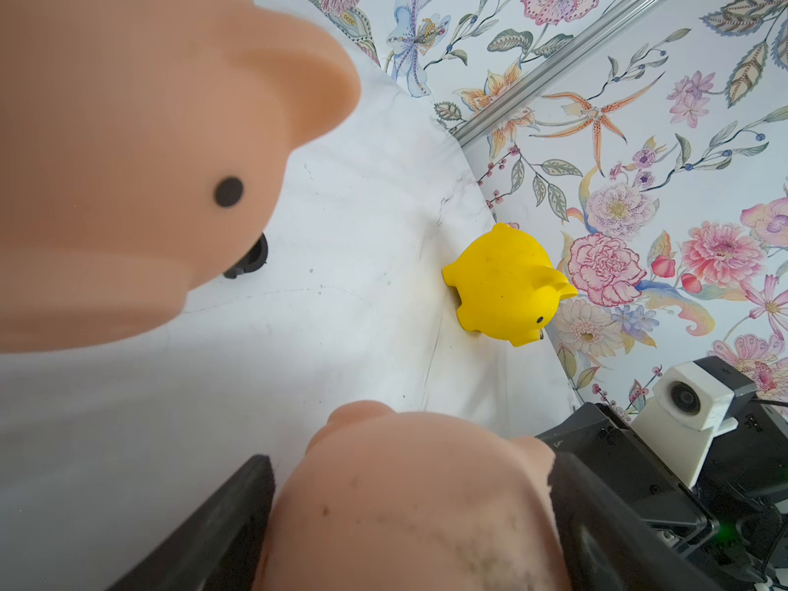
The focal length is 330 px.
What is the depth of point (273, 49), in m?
0.066
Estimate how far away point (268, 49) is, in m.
0.065
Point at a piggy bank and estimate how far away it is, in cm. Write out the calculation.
Position in the image: (504, 278)
Opposite edges: (464, 328), (546, 253)
Size in the image = √((546 − 464)² + (328 − 253)²) = 111 px
Physical size ≈ 10.8 cm
Depth = focal length × physical size ÷ size in the image = 330 × 10.8 ÷ 111 = 32.1 cm
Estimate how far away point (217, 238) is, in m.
0.078
